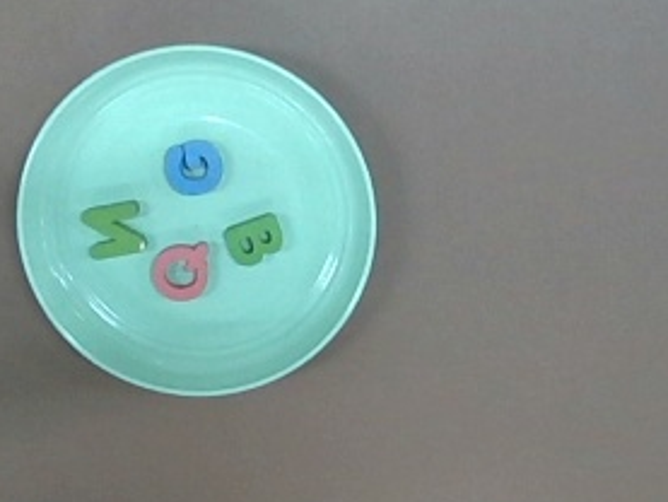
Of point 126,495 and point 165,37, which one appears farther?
point 126,495

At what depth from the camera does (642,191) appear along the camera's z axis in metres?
0.56

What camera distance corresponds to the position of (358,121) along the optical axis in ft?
1.76

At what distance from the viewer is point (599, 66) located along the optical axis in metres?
0.54

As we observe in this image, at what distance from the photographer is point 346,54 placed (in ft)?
1.74

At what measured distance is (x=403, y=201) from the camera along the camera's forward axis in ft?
1.80

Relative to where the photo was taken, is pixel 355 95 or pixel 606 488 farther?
pixel 606 488

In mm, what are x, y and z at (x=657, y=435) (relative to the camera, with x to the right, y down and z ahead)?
(206, 118, 592)

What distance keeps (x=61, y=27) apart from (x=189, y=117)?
0.09 meters

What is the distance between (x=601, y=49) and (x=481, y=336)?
182 mm

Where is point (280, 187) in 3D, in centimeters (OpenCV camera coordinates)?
(-3.1, -3.7, 53.9)

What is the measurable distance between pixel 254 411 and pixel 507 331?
16.3 centimetres

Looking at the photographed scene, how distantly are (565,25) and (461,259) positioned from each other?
0.481 feet

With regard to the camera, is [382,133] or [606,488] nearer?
[382,133]

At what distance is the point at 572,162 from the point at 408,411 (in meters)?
0.18

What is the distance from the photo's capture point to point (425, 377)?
1.886ft

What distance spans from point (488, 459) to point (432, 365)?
0.07 meters

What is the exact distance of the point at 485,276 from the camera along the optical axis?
56.2 centimetres

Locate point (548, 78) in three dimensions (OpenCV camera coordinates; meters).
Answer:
(0.123, -0.099, 0.537)

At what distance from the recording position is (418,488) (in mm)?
592

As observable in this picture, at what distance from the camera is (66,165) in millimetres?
525
